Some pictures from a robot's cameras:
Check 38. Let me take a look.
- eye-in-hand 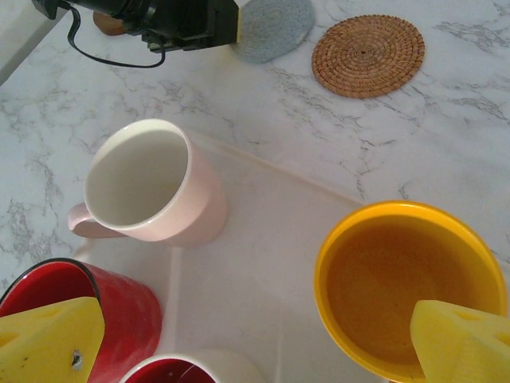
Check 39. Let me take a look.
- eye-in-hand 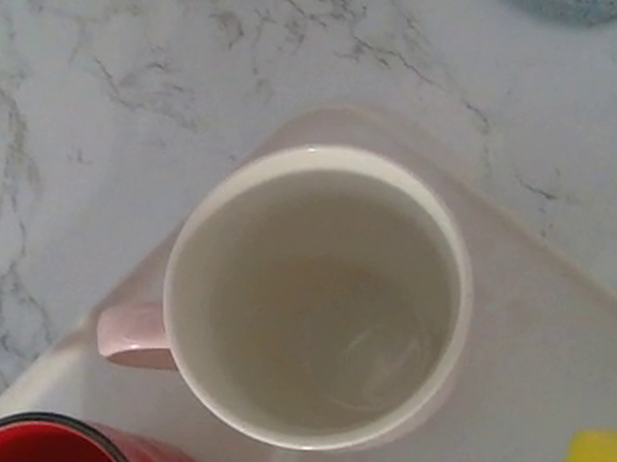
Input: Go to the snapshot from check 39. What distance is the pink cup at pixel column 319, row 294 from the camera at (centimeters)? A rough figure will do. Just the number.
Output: 28
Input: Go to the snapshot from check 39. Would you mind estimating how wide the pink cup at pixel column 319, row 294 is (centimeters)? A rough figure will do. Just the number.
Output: 8
